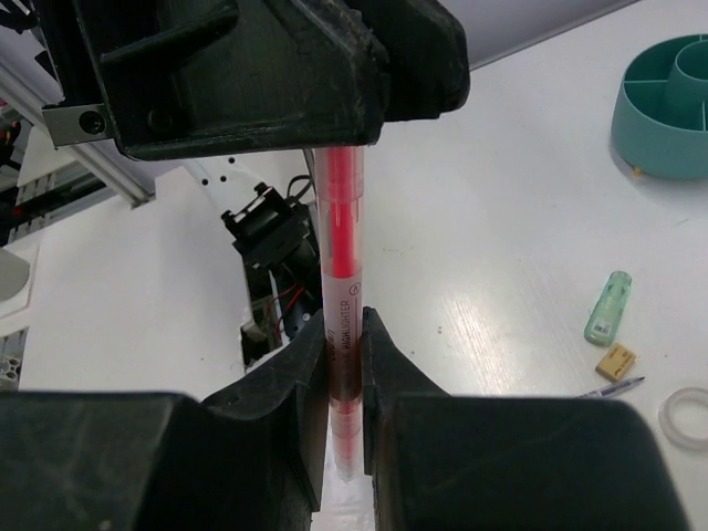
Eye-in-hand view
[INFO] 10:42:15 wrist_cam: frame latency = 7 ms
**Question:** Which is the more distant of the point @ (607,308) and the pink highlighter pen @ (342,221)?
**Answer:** The point @ (607,308).

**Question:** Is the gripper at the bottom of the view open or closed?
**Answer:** It is closed around the item it is holding.

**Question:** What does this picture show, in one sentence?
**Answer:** It shows a highlighter held between black robotic gripper parts over a white table with a few small items on it.

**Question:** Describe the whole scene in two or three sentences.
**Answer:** A black gripper holds a pink highlighter upright above a white tabletop, with another black gripper-like part at its upper end. On the right are a round teal container with compartments, a small green object, a small tan block, a thin pen-like item and a pale ring. More equipment and some wires can be seen on the left.

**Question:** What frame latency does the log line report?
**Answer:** The log line reports a frame latency of 7 ms.

